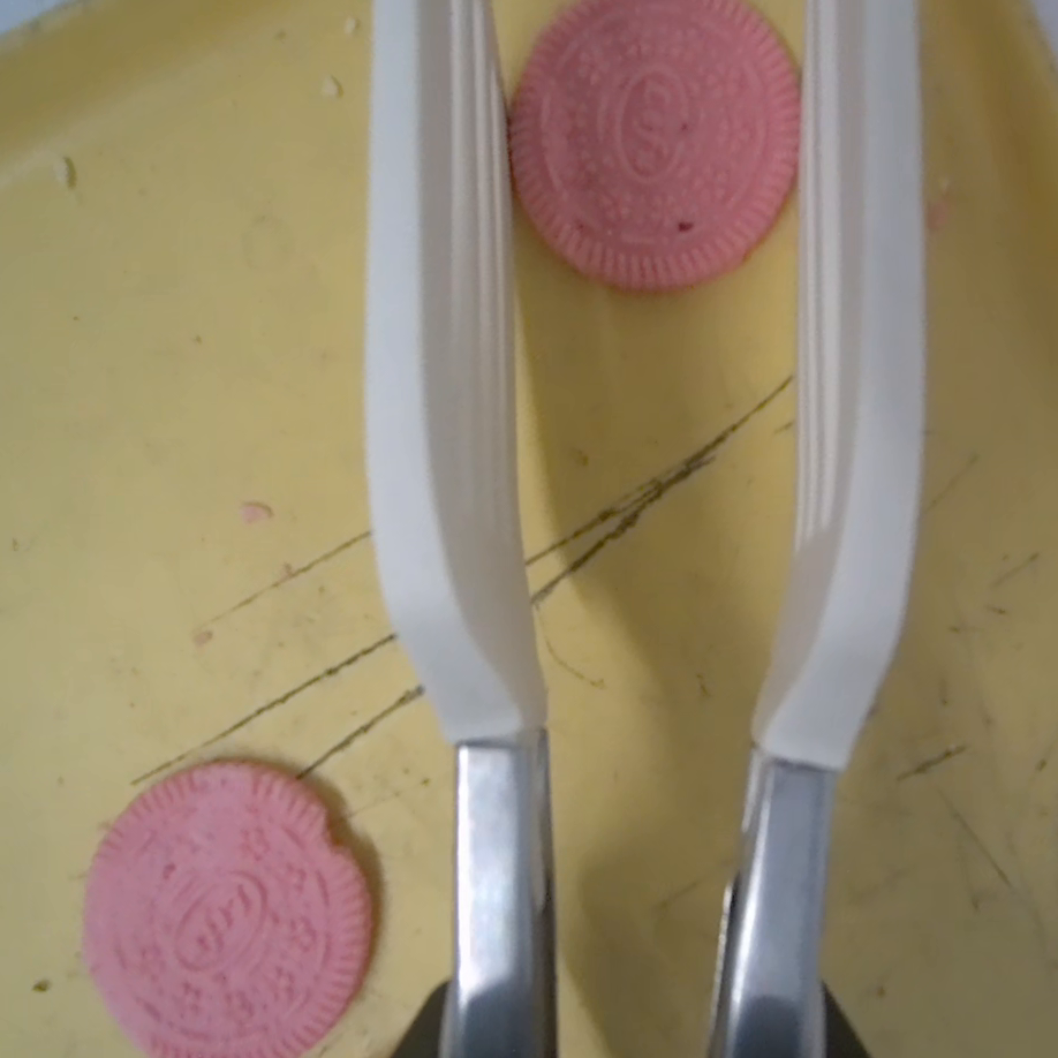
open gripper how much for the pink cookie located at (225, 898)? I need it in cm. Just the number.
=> 4.1
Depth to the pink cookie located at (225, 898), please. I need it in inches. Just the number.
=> 4.5
